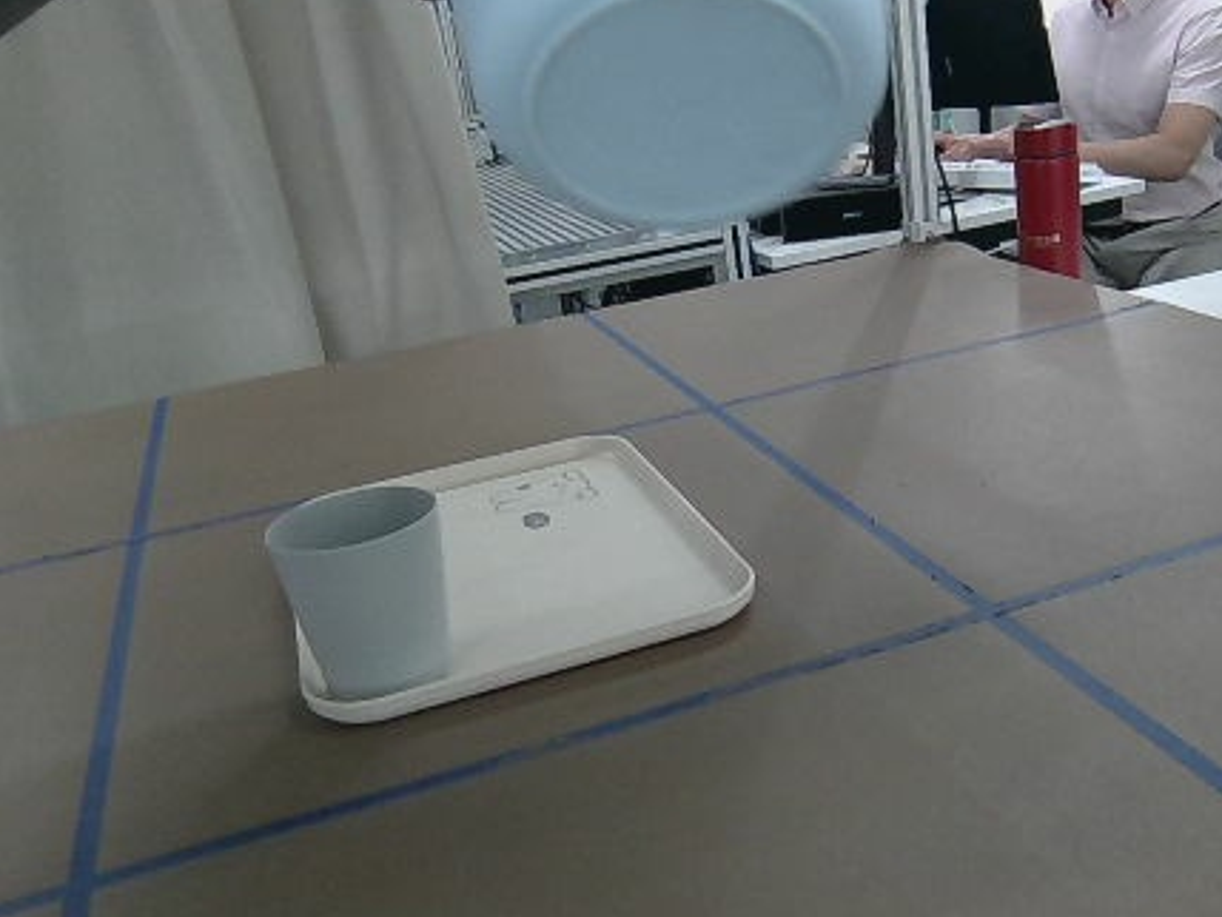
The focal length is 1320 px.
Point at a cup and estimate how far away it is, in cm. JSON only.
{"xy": [357, 556], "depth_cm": 56.7}
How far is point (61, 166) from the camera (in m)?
1.641
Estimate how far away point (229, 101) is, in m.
1.683
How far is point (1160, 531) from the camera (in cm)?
68.2
